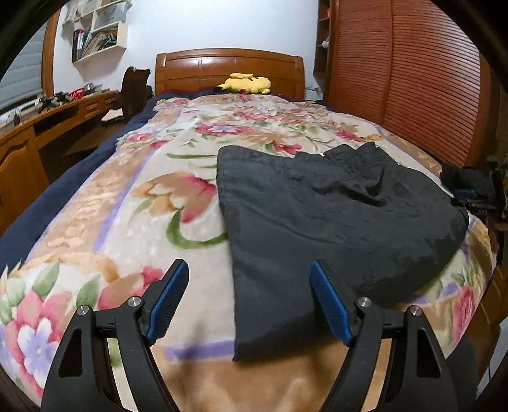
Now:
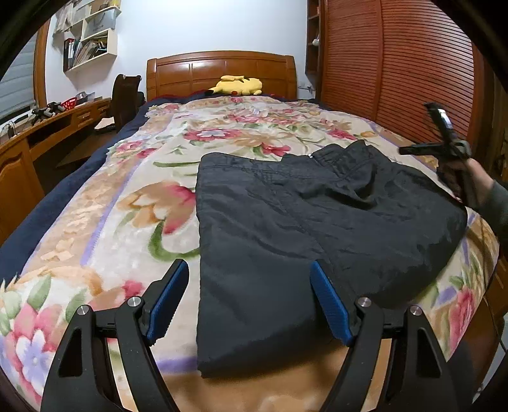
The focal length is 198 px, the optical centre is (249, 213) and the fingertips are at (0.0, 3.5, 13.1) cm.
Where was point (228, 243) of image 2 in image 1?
[257, 228]
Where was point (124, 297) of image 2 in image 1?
[142, 284]
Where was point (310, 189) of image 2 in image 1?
[325, 185]
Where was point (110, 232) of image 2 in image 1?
[124, 219]
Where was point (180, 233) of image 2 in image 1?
[199, 222]
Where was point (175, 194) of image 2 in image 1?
[191, 185]
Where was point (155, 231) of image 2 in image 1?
[172, 219]
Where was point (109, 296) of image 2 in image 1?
[126, 282]
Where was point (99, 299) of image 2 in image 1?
[115, 285]
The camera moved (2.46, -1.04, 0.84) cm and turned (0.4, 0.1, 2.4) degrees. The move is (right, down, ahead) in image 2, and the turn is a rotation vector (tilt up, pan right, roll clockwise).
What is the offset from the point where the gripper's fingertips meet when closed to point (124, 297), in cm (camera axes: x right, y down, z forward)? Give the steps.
Match in image 1: (142, 284)
Lens distortion: too large to triangulate
Estimated depth ≈ 16.1 cm
Right of the camera ≈ -12.9 cm
Down from the camera ≈ 8.6 cm
From the fingertips = (right, down, depth) - fingertips = (-12.9, 8.6, 16.1) - (0.0, 3.5, 13.1) = (-12.9, 5.1, 3.0) cm
Is that point where the fingertips would close? no
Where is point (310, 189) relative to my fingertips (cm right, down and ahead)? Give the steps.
Match in image 1: (325, 185)
Lens distortion: too large to triangulate
Estimated depth ≈ 24.5 cm
Right of the camera ≈ 7.9 cm
Down from the camera ≈ -3.1 cm
From the fingertips = (right, down, depth) - fingertips = (7.9, -3.1, 24.5) - (0.0, 3.5, 13.1) = (7.9, -6.6, 11.4) cm
Is that point where the fingertips would close? no
